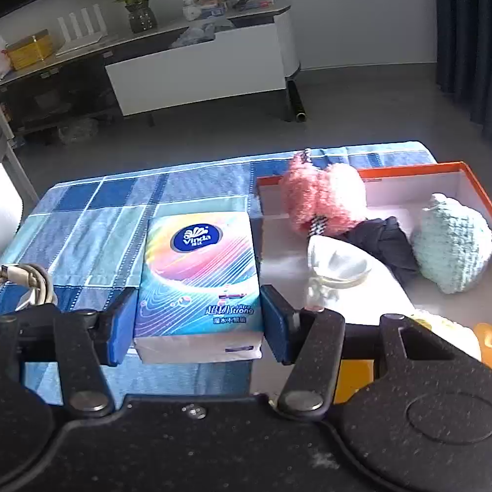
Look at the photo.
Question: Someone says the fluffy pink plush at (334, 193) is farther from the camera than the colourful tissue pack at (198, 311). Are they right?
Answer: yes

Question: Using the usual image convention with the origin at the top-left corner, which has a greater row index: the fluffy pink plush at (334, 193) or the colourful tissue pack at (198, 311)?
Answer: the colourful tissue pack

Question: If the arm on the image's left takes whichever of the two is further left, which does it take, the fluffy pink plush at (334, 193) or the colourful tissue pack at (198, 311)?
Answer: the colourful tissue pack

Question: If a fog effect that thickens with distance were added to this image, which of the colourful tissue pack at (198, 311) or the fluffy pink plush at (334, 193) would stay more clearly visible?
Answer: the colourful tissue pack

